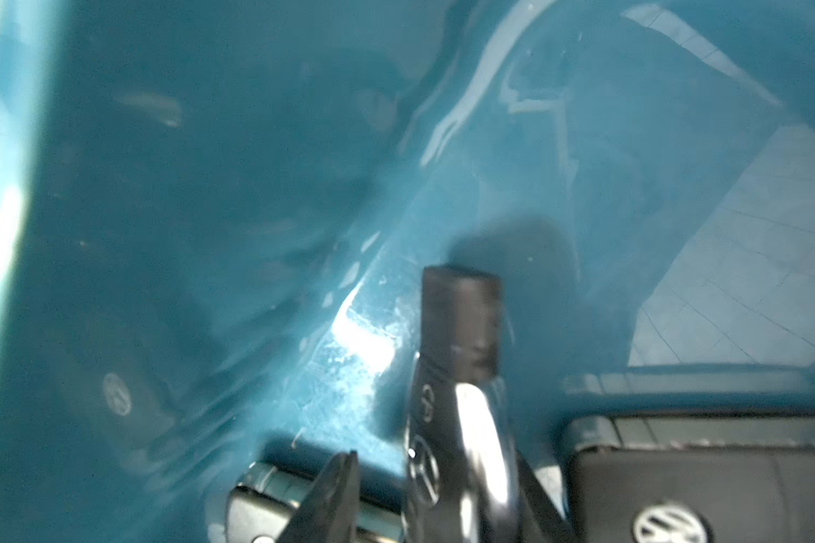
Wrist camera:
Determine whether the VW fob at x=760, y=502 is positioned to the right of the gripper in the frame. Yes
